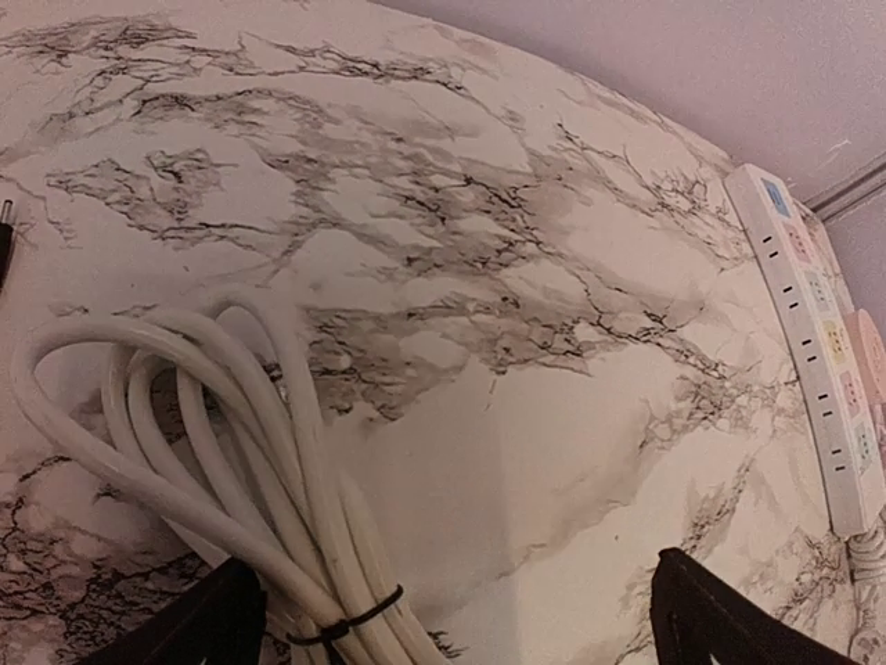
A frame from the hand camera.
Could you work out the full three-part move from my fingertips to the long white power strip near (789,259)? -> Right by 25.0 centimeters, then up by 2.5 centimeters, then forward by 22.1 centimeters
